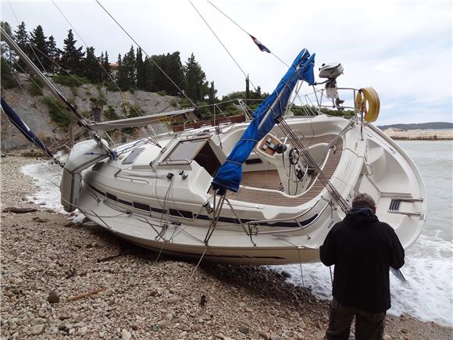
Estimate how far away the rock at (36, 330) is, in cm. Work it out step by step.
Edge pixels: (28, 331), (45, 327)
Physical size ~ 17.0 cm
Size in the image = sqrt((45 - 28)**2 + (331 - 327)**2) = 17 px
Focal length ~ 300 px
Distance from the camera = focal length * physical size / size in the image = 300 * 17.0 / 17 = 300.0 cm
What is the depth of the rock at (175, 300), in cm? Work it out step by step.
Edge pixels: (167, 302), (180, 297)
Physical size ~ 18.2 cm
Size in the image = sqrt((180 - 167)**2 + (302 - 297)**2) = 14 px
Distance from the camera = focal length * physical size / size in the image = 300 * 18.2 / 14 = 390.0 cm
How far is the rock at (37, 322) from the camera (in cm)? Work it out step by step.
Edge pixels: (30, 322), (46, 320)
Physical size ~ 17.2 cm
Size in the image = sqrt((46 - 30)**2 + (322 - 320)**2) = 16 px
Distance from the camera = focal length * physical size / size in the image = 300 * 17.2 / 16 = 322.5 cm
